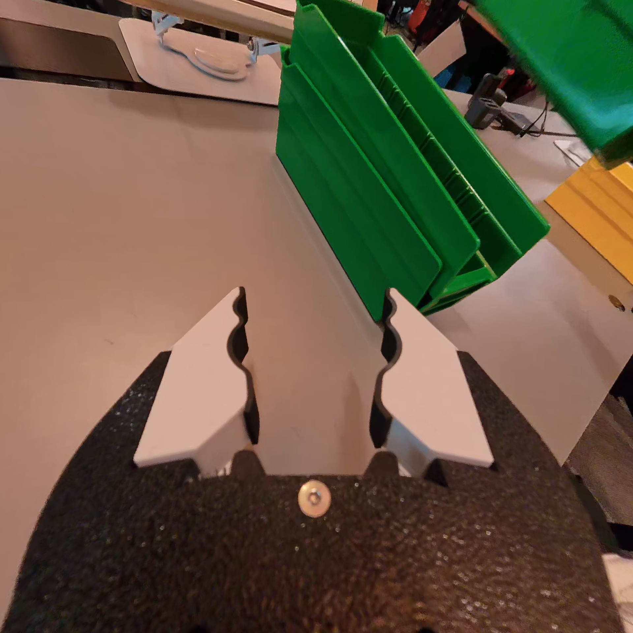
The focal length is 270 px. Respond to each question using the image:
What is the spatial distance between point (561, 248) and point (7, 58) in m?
0.837

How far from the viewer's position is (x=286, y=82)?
0.274 meters

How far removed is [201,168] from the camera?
0.956 ft

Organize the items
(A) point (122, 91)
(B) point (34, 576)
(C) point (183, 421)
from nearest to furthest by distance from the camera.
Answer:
(B) point (34, 576), (C) point (183, 421), (A) point (122, 91)

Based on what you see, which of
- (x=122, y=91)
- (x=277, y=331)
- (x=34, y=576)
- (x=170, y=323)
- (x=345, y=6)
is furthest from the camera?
(x=122, y=91)

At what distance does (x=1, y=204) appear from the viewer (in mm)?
203

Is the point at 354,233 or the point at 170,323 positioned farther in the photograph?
the point at 354,233

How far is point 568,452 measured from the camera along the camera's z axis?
0.275 meters

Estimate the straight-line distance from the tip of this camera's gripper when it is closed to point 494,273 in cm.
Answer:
19.0

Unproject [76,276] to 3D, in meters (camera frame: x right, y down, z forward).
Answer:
(-0.178, -0.030, 0.197)

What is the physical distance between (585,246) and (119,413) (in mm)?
809

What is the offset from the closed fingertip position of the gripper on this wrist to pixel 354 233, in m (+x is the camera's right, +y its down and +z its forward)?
(0.036, -0.065, 0.102)

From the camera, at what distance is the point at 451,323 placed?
30.9 centimetres

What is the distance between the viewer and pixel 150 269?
0.219 m

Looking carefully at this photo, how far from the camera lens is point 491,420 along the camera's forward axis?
69mm

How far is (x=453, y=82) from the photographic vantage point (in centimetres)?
267.5

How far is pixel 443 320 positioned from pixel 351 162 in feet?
0.646

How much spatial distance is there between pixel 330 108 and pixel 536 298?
38.7cm

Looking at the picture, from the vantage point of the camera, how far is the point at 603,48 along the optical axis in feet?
0.716

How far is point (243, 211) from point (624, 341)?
0.602m

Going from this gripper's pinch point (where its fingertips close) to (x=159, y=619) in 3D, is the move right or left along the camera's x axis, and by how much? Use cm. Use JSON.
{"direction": "left", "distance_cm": 2.2}

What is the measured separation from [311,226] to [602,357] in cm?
45.1

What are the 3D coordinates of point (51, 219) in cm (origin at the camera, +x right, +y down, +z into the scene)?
(-21.0, -7.7, 21.0)

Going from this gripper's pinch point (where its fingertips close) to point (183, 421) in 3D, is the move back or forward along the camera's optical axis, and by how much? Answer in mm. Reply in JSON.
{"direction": "back", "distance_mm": 85}

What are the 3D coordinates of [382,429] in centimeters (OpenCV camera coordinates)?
(1.8, 3.1, 7.3)

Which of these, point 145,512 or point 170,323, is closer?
point 145,512

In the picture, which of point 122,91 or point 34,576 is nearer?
point 34,576
